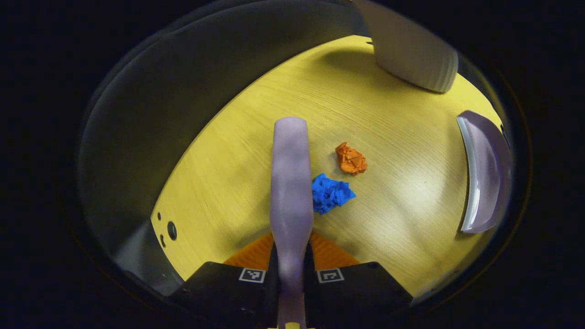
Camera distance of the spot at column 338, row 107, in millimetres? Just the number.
186

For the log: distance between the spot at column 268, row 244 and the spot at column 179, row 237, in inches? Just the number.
9.6

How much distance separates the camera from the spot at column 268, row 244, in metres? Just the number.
0.110

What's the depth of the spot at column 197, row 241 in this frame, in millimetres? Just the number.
183

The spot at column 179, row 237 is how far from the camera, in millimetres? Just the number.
199

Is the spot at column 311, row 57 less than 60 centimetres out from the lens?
yes

